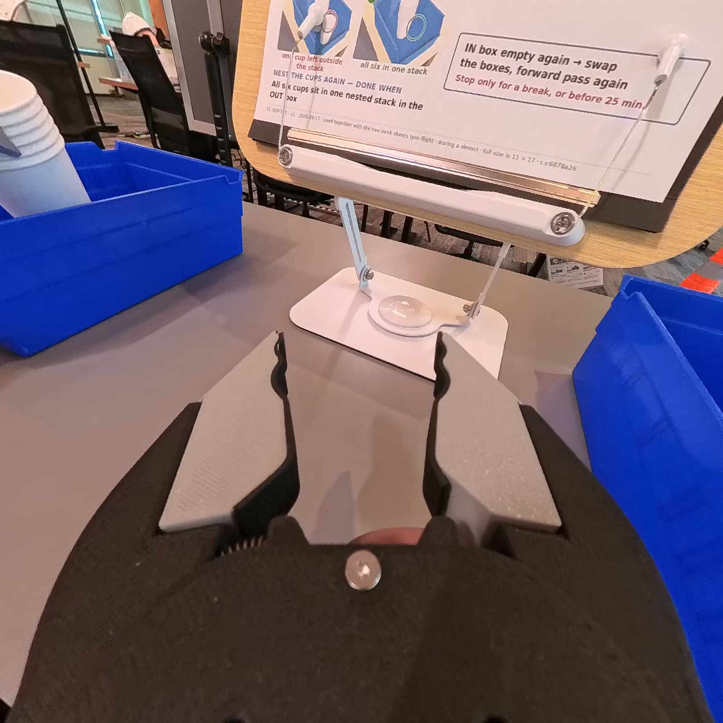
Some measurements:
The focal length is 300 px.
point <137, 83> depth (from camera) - 85 inches
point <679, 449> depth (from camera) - 6 inches
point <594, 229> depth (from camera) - 7 inches
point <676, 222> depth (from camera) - 7 inches
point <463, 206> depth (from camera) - 7 inches
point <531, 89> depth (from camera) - 7 inches
